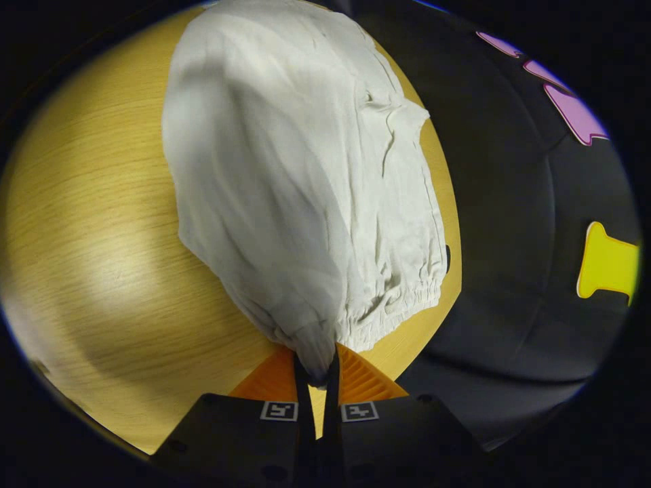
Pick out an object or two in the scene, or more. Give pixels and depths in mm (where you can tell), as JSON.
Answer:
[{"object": "gathered elastic waist", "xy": [397, 308], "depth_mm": 170}, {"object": "wooden worktop", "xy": [92, 224]}]

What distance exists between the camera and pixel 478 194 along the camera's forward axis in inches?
14.80

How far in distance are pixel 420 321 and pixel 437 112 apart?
0.508 metres

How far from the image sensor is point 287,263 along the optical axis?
11.0cm

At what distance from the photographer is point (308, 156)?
0.394ft

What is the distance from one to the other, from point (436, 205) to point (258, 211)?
253 millimetres

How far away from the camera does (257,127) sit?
0.098m

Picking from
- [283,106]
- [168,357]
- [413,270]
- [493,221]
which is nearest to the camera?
[168,357]

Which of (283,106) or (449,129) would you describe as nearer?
(283,106)

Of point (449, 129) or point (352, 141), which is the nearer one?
point (352, 141)

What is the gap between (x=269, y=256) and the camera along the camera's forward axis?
0.347 ft

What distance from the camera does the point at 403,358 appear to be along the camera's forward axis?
0.800ft

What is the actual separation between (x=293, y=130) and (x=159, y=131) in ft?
0.260

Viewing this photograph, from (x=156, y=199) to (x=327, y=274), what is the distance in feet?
0.334

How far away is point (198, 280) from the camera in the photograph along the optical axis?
9.3 cm

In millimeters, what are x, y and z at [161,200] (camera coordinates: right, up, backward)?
(-78, 25, -79)

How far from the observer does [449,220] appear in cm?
37.4

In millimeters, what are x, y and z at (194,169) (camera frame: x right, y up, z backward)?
(-64, 43, -87)
